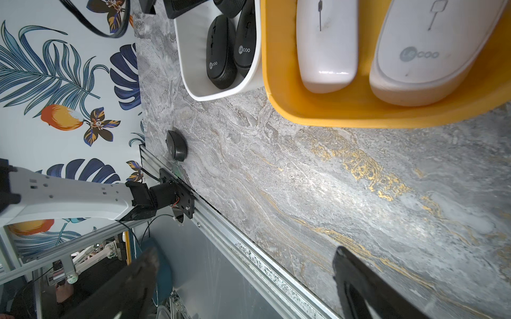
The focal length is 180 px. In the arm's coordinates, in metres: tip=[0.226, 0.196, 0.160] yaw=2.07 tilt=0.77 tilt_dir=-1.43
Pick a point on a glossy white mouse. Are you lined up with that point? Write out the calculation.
Glossy white mouse: at (327, 19)
Where the gripper would land, going straight down: (339, 180)
Offset right in the picture ~ -0.014 m
Offset up in the picture ~ 0.146 m
Picture right, in the arm's axes = (cos(yaw), sin(yaw)) = (cos(2.07), sin(2.07)) = (-0.479, 0.878)
Picture up, in the arm's axes = (-sin(yaw), cos(yaw)) = (-0.878, -0.479)
Move = offset right * picture right + offset up * picture up = -0.014 * (-0.479, 0.878) + 0.146 * (-0.878, -0.479) = (-0.121, -0.082) m
New position = tip + move = (0.226, 0.196) + (-0.121, -0.082) = (0.105, 0.114) m
Length of the move = sqrt((-0.121)**2 + (-0.082)**2) = 0.146 m
Lined up (within 0.02 m)? 0.146 >= 0.02, so no
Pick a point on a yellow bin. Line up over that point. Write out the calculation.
Yellow bin: at (348, 108)
Where the gripper would land, going straight down: (339, 180)
Offset right in the picture ~ 0.005 m
Offset up in the picture ~ 0.076 m
Picture right, in the arm's axes = (cos(yaw), sin(yaw)) = (cos(2.07), sin(2.07)) = (-0.479, 0.878)
Picture up, in the arm's axes = (-sin(yaw), cos(yaw)) = (-0.878, -0.479)
Move = offset right * picture right + offset up * picture up = 0.005 * (-0.479, 0.878) + 0.076 * (-0.878, -0.479) = (-0.069, -0.032) m
New position = tip + move = (0.226, 0.196) + (-0.069, -0.032) = (0.157, 0.164) m
Length of the move = sqrt((-0.069)**2 + (-0.032)**2) = 0.076 m
Lined up before moving (within 0.02 m)? 0.076 >= 0.02, so no
